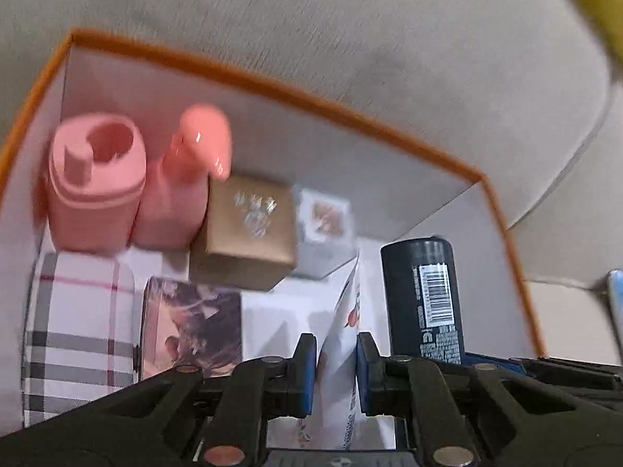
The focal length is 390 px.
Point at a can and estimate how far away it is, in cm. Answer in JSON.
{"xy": [418, 267], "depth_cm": 16.3}
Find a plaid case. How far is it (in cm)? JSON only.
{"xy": [78, 347], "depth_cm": 14.4}
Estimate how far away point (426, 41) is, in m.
0.208
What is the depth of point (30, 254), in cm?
14.0
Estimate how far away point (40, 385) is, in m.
0.125
